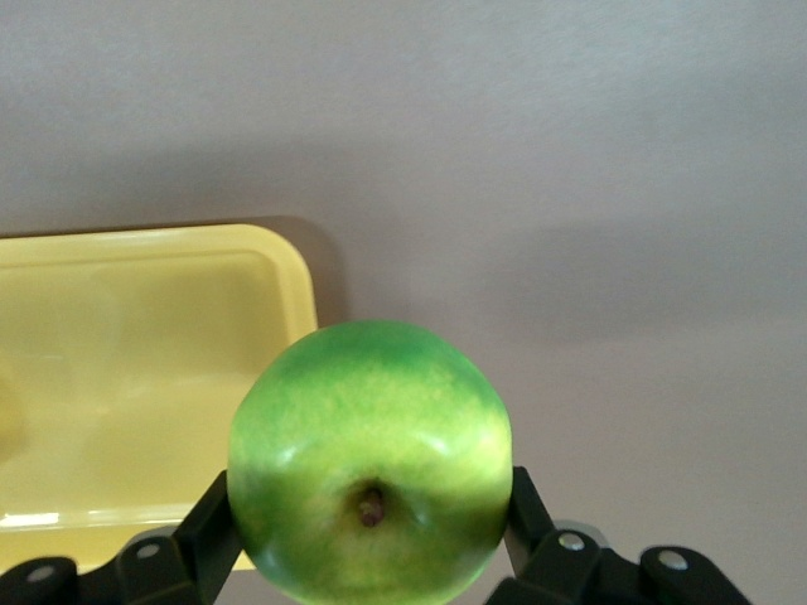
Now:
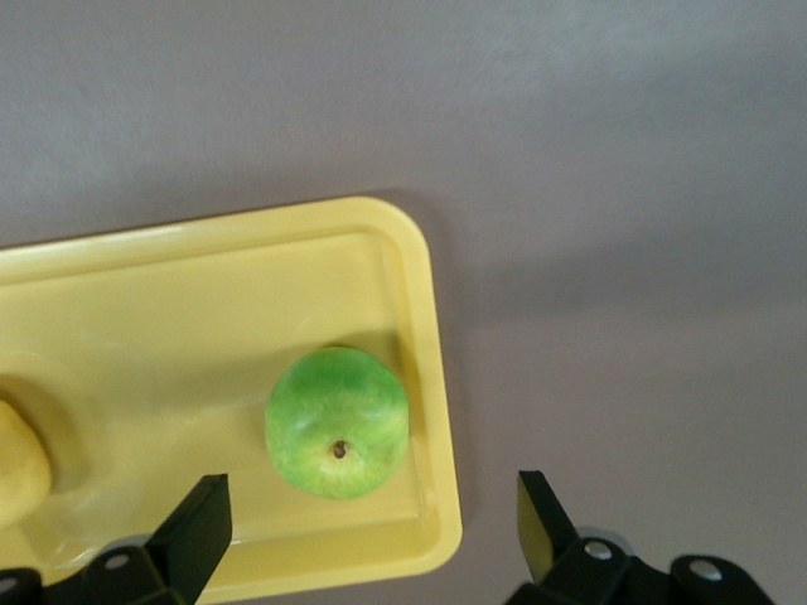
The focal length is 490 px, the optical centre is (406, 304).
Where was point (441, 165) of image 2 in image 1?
[332, 196]
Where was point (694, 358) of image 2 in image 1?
[571, 390]
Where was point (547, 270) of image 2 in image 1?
[432, 299]
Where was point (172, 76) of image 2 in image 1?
[83, 96]
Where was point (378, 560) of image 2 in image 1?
hidden
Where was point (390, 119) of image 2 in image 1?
[284, 150]
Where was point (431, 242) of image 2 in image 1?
[323, 265]
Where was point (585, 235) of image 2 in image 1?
[467, 269]
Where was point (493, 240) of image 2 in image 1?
[381, 267]
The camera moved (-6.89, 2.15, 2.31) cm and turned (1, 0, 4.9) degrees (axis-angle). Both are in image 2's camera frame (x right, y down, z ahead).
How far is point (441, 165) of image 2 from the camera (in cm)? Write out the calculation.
Same point in image 1: (332, 196)
Lens distortion: small
Corrected for the turn = (332, 196) rotated by (-1, 0, -4.9) degrees = (324, 212)
Parallax in x = 324 - 441 = -117 px
Pixels from centre = 324 - 406 = -82 px
Depth = (focal length * move right - pixels from centre * move ahead) / parallax = (490 * (-6.89) - (-82) * 2.31) / (-117) = (-3376.1 - (-189.42)) / (-117) = -3186.68 / (-117) = 27.2 cm
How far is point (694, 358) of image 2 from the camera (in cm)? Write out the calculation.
Same point in image 1: (571, 390)
Lens distortion: small
Corrected for the turn = (571, 390) rotated by (-1, 0, -4.9) degrees = (579, 384)
Parallax in x = 579 - 694 = -115 px
Pixels from centre = 579 - 406 = 173 px
Depth = (focal length * move right - pixels from centre * move ahead) / parallax = (490 * (-6.89) - 173 * 2.31) / (-115) = (-3376.1 - 399.63) / (-115) = -3775.73 / (-115) = 32.8 cm
